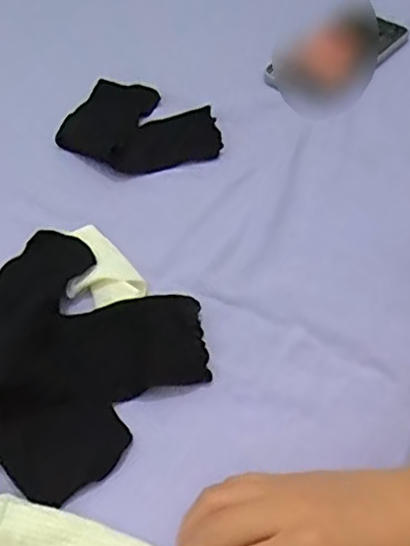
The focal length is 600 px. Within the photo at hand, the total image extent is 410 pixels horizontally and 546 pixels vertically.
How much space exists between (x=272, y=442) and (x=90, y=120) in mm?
335

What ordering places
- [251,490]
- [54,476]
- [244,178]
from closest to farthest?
[251,490] → [54,476] → [244,178]

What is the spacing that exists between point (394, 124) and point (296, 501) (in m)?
0.337

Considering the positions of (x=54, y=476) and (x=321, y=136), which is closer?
(x=54, y=476)

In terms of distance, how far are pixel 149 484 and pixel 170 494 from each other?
0.046 ft

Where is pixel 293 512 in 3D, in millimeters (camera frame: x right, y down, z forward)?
(41, 111, 283)

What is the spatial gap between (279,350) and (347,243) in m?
0.103

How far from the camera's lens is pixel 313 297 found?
1.373 ft

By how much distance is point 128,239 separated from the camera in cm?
46.2

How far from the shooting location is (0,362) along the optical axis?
0.396m

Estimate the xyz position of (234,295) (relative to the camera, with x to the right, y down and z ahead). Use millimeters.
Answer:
(21, 15, 425)

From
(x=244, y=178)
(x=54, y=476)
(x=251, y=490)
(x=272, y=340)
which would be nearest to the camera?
(x=251, y=490)

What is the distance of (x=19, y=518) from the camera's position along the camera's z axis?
0.336 m

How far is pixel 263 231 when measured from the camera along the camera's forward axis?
0.453 metres

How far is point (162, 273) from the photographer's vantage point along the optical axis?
44.1 centimetres

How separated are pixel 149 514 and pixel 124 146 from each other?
307mm

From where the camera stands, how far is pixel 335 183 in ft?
1.541

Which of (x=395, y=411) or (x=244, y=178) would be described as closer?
(x=395, y=411)

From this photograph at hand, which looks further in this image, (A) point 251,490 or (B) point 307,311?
(B) point 307,311

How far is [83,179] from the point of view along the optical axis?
0.503m

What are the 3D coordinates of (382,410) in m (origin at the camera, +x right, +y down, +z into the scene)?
(0.112, 0.086, 0.378)

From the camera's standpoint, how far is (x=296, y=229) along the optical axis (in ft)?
1.482

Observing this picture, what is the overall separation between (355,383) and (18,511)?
0.692ft
